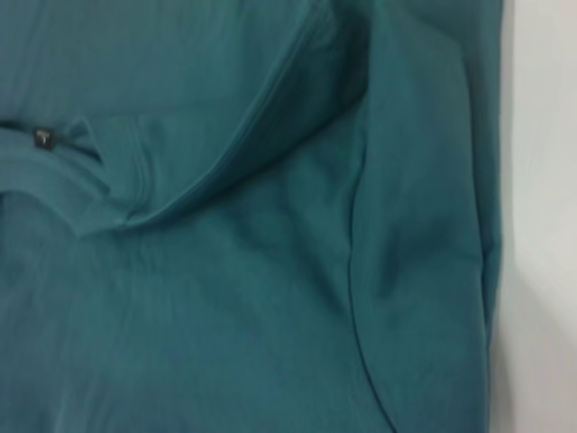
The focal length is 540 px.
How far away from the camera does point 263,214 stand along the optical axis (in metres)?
0.302

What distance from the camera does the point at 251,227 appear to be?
0.988 feet

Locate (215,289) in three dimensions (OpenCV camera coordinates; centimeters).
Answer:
(-4.2, 3.8, 29.4)

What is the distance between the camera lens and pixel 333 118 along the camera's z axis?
0.993 feet

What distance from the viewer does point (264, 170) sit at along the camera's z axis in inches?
12.20

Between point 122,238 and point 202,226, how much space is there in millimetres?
53

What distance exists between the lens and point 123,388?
28.9cm

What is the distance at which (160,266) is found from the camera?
312 millimetres

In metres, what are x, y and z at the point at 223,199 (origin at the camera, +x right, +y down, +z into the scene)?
(-0.040, -0.011, 0.312)

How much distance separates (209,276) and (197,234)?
2.7cm

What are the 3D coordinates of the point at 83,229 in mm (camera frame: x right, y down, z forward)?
(-127, 6, 333)

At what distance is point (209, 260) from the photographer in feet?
0.991

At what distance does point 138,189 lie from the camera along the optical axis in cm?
31.8

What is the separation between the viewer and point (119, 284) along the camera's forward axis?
1.033ft

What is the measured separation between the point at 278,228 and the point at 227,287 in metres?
0.041
